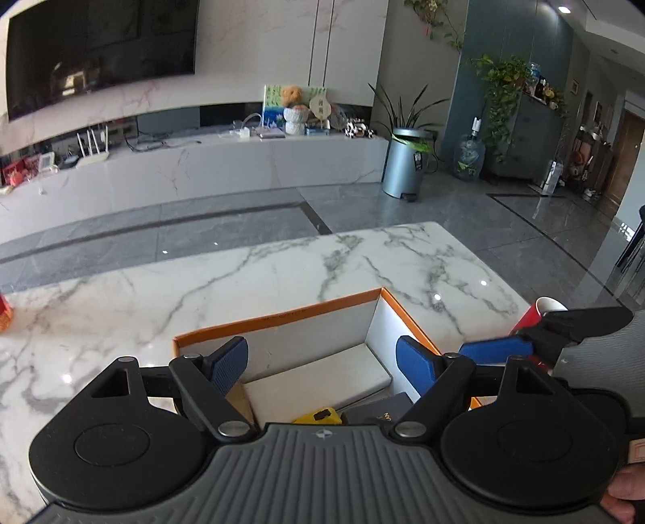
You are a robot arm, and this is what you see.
Work out how far the tape measure at x=319, y=414 is from the camera's viewpoint. Use cm.
=> 25.7 cm
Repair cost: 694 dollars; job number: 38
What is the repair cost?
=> 694 dollars
What's the distance to pixel x=177, y=86 from the camera position, in cm?
=> 131.8 cm
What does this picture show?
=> A black gripper with blue pads is in front of an open box on a marble-patterned table, in a living room with a wall-mounted TV and plants.
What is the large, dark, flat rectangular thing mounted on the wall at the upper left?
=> A television
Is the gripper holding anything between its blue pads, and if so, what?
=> It doesn't appear to be holding anything
Going by depth from the camera, is pixel x=247, y=31 the nearer one relative to pixel x=394, y=389? Write 1 for yes and 0 for no.
=> 0
